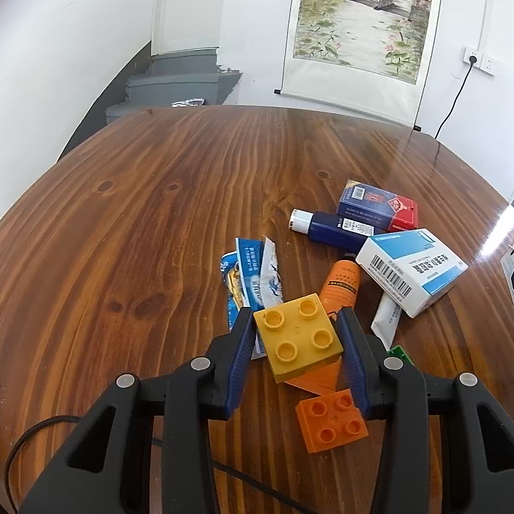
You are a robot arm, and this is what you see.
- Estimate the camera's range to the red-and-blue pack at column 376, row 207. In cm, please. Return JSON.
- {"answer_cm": 27.0}
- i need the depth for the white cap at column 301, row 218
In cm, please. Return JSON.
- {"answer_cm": 23.6}
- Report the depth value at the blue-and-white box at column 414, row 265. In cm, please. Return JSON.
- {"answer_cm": 17.0}
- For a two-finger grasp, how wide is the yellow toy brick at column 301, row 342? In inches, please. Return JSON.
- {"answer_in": 1.2}
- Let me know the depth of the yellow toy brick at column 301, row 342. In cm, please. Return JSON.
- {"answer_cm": 10.2}
